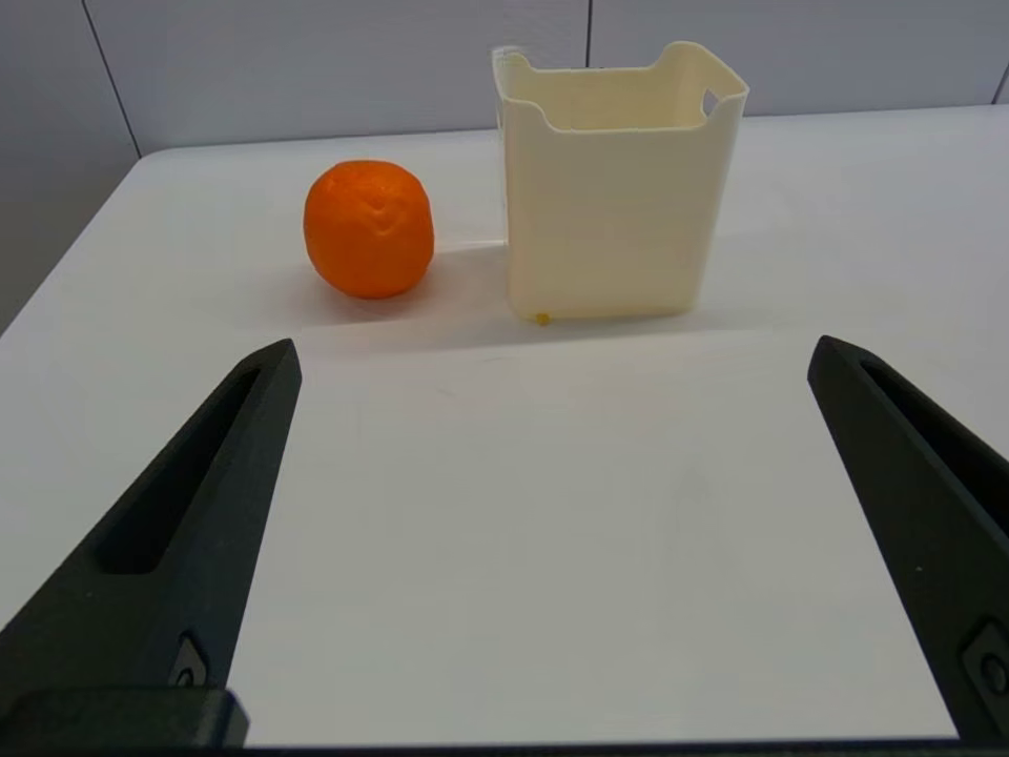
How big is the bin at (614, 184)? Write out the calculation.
Actual size ≈ 14.4 cm
Edge pixels: (619, 68), (635, 316)
Size in pixels = sqrt((635 - 619)^2 + (316 - 68)^2) = 249 px
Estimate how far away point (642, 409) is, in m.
0.329
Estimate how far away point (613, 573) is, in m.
0.259
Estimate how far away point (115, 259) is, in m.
0.451
